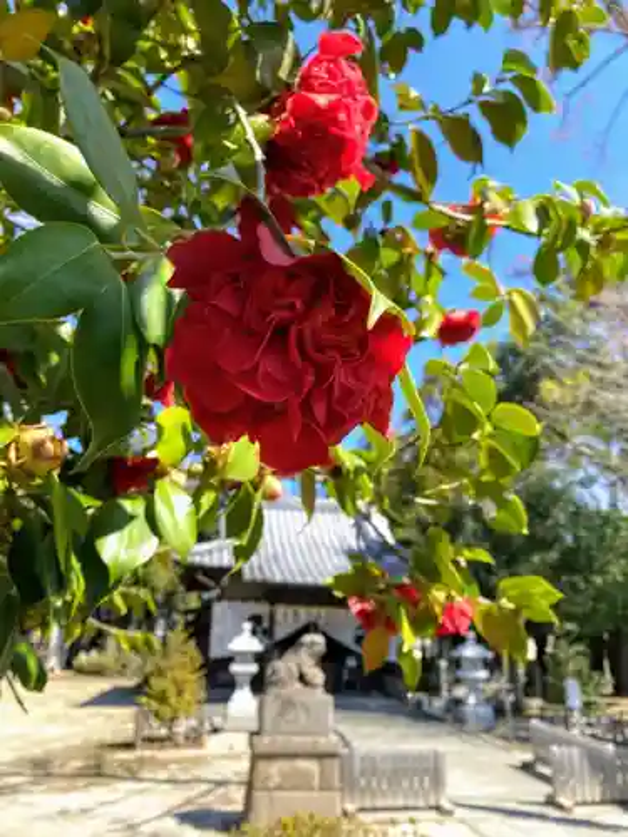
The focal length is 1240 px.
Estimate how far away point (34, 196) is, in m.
0.513
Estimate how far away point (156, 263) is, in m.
0.516
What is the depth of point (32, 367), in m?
0.587
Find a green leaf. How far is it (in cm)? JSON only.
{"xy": [108, 370], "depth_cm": 51.2}
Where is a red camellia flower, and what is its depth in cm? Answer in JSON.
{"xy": [280, 345], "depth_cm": 51.3}
